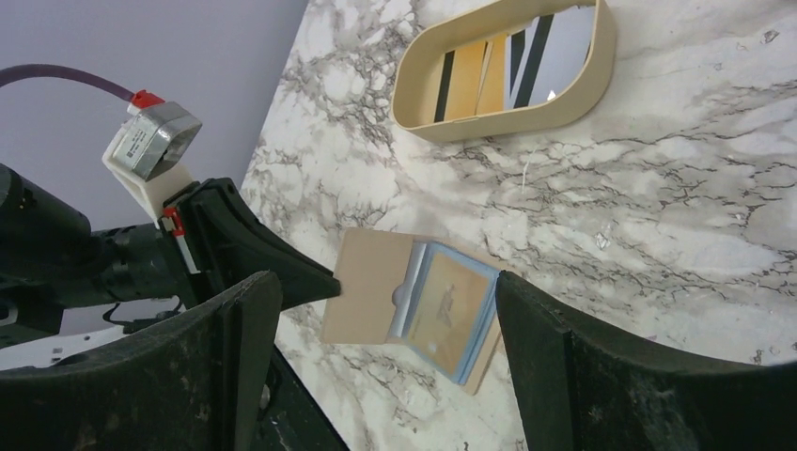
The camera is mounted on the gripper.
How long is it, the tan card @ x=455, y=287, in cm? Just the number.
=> 8.4
